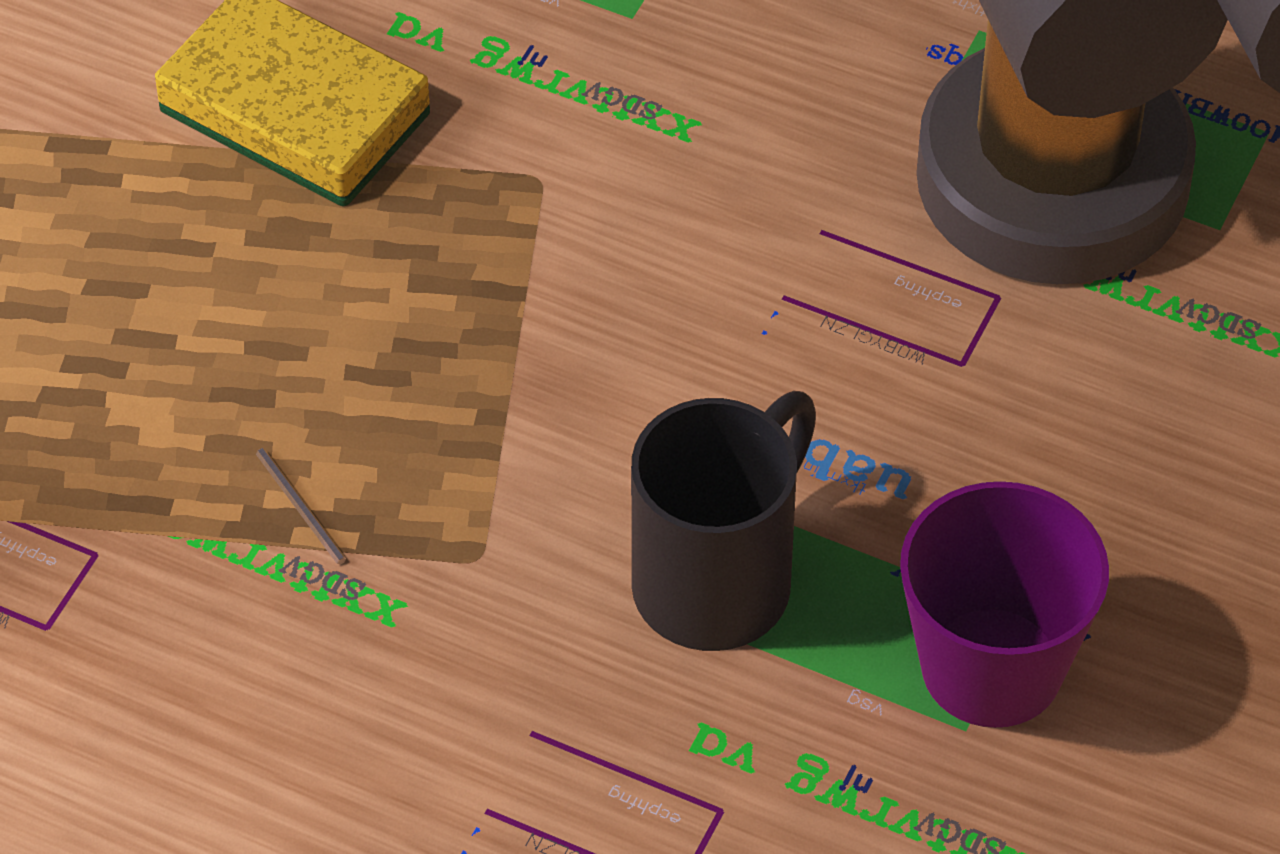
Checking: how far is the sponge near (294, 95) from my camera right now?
193 cm
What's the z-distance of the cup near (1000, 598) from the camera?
179 cm
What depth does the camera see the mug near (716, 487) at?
180 cm
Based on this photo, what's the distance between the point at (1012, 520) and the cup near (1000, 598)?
5 cm
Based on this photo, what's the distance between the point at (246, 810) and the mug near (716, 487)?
24 cm
